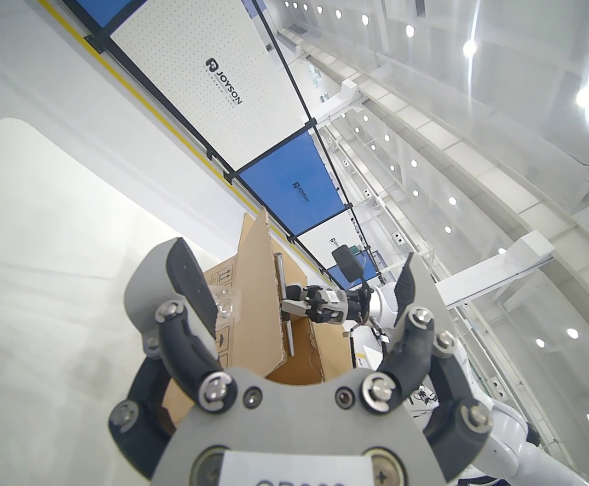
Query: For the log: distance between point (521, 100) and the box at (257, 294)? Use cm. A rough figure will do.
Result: ~863 centimetres.
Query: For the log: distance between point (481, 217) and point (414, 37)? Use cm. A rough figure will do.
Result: ~671 centimetres.
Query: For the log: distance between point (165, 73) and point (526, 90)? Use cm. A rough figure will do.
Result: ~810 centimetres.
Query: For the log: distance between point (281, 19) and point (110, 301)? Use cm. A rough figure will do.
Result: ~1394 centimetres.
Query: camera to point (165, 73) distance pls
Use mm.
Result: ~1614 millimetres.
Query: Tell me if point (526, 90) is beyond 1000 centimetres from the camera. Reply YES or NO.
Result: NO.
